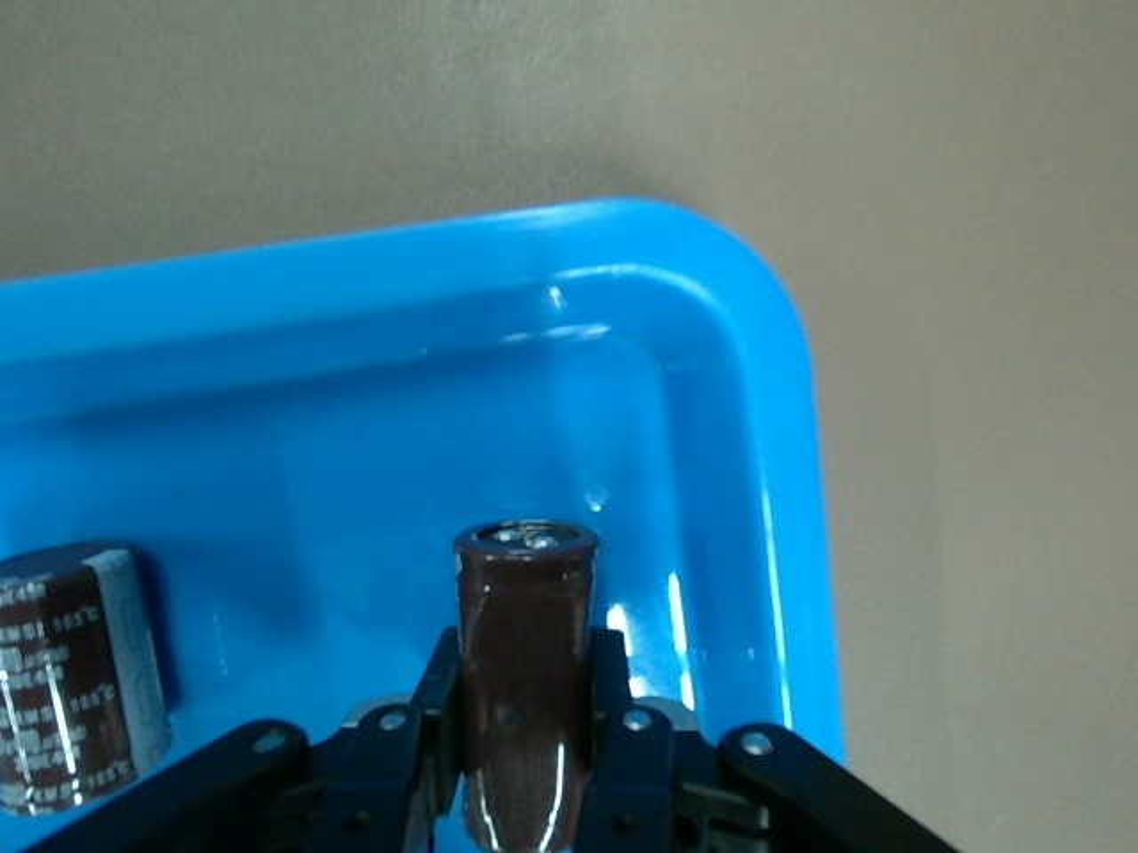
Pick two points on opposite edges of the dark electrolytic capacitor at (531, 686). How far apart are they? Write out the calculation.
Real span ≈ 2.4 cm
Edge pixels: (463, 686), (589, 686)
Span in pixels = 589 − 463 = 126 px
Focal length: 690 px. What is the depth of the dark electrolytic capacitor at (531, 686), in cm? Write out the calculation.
Distance from the camera = focal length × real span ÷ span in pixels = 690 × 2.4 ÷ 126 = 13.1 cm
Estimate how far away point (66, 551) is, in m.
0.15
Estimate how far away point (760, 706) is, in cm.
15.2
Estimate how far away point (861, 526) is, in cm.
17.2
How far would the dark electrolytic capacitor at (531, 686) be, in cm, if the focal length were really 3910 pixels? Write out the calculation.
Distance from the camera = focal length × real span ÷ span in pixels = 3910 × 2.4 ÷ 126 = 74.5 cm
